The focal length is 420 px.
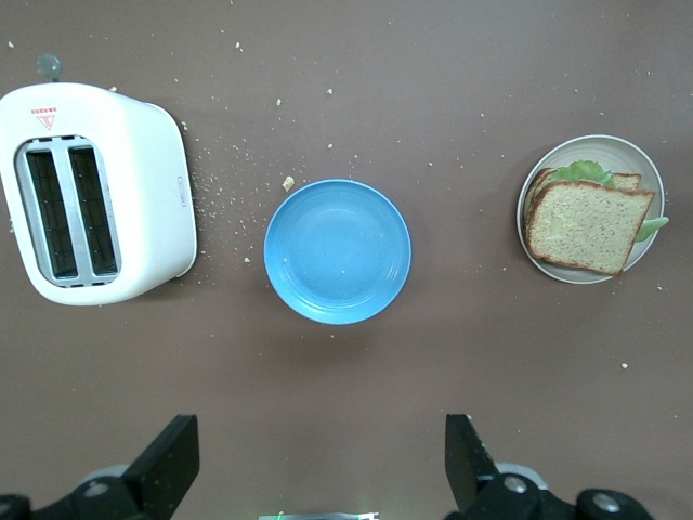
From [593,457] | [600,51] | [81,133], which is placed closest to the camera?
[81,133]

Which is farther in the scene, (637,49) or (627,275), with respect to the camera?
(627,275)

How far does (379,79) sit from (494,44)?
15.4 cm

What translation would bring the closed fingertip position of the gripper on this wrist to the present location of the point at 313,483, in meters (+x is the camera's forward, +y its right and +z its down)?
(0.498, -0.048, 0.285)

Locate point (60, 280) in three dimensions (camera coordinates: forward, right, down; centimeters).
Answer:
(42.8, -29.8, 1.6)

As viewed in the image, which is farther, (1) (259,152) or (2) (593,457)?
(2) (593,457)

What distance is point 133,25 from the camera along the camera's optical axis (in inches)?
20.79

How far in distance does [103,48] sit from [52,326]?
1.287ft

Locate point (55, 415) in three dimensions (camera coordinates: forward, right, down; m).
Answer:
(0.633, -0.448, 0.229)

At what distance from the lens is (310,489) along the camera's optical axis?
0.664 metres

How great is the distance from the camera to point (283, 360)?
62.0 cm

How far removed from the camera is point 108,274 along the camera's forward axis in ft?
1.409

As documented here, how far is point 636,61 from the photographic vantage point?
54.4 cm

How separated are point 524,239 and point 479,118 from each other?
175 mm

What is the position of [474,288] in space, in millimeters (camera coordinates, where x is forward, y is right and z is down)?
(602, 179, 34)

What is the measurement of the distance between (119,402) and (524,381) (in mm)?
614

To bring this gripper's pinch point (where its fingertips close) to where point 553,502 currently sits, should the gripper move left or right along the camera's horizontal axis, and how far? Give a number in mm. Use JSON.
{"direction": "right", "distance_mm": 61}

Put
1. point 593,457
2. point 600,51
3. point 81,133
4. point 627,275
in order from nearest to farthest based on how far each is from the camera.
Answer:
point 81,133 < point 600,51 < point 627,275 < point 593,457

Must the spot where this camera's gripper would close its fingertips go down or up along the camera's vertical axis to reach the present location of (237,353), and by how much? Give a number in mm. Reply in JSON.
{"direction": "down", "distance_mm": 69}

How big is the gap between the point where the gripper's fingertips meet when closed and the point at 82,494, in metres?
0.084

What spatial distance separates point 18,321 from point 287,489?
18.64 inches

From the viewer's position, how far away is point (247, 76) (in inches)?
21.32

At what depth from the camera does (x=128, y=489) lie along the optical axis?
0.352 feet

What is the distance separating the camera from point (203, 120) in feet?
1.811

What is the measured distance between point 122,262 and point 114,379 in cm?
29.3

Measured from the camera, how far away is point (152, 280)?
1.499 ft

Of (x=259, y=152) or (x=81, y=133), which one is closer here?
(x=81, y=133)
